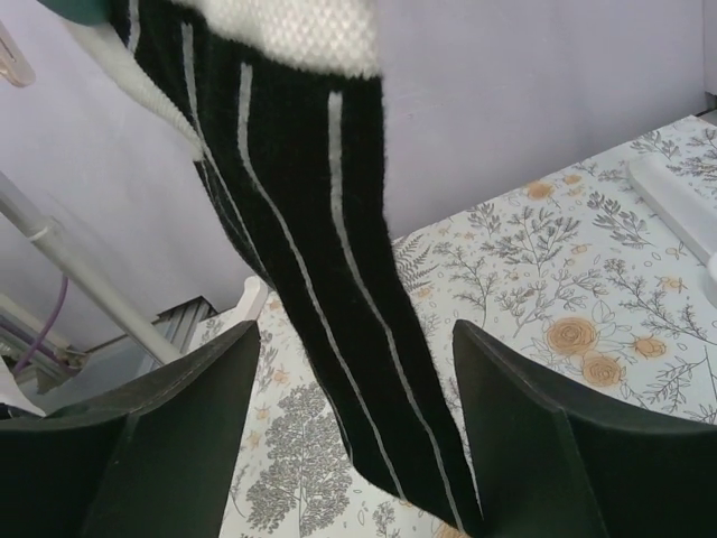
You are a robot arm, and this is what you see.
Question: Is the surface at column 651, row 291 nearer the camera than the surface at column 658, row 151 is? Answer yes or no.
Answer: Yes.

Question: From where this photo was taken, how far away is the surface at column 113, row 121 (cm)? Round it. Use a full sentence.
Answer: The image puts the surface at column 113, row 121 at a depth of 54 cm.

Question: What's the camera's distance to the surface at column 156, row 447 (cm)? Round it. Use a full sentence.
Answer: The estimated depth of the surface at column 156, row 447 from the camera is 8 cm.

